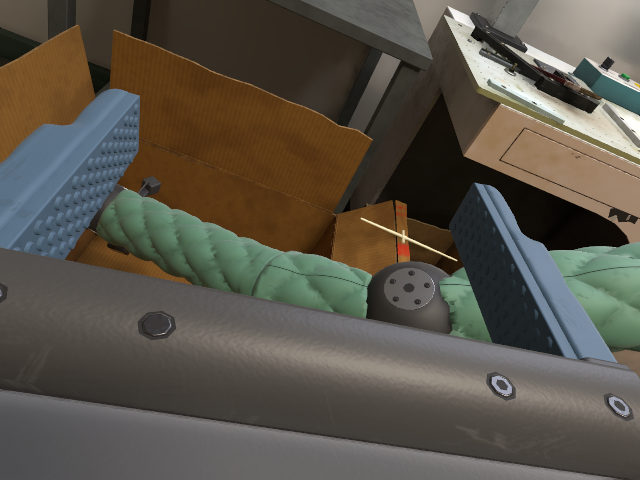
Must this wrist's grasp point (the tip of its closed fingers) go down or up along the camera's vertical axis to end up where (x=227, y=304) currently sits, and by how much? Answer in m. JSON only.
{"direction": "down", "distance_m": 0.034}

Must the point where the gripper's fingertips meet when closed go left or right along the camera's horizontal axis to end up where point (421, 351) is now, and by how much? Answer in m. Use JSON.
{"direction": "right", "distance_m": 0.019}

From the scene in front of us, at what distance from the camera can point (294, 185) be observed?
1024 millimetres

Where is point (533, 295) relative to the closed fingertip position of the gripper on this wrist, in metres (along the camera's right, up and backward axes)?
(0.057, -0.039, 0.039)

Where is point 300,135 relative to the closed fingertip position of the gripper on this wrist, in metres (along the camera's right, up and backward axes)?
(-0.037, 0.194, -0.784)

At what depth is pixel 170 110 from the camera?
93.2cm

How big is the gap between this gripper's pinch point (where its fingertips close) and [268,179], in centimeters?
88.5

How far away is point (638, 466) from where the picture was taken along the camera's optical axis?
0.063 metres

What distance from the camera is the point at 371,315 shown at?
17.72 inches

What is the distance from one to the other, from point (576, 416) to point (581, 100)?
101.9 centimetres

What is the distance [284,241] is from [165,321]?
1.076m

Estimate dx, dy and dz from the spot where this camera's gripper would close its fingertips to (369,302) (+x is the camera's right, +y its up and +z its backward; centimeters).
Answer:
(5.4, -8.8, -30.5)

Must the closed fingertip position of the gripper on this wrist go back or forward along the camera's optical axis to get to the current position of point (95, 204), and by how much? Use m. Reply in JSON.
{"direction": "back", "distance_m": 0.036}

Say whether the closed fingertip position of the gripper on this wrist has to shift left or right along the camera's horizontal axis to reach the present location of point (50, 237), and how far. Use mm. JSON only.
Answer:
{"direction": "left", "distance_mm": 53}

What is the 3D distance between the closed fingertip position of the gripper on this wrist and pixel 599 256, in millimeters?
394

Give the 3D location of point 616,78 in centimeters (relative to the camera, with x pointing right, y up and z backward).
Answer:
(75.3, 41.0, -113.4)

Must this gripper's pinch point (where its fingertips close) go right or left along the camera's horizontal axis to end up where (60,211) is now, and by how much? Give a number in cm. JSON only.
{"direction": "left", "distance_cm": 5.2}

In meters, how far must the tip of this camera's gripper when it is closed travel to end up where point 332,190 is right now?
0.875

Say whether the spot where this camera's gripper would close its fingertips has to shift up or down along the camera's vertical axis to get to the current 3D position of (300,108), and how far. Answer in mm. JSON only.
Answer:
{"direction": "up", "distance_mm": 240}
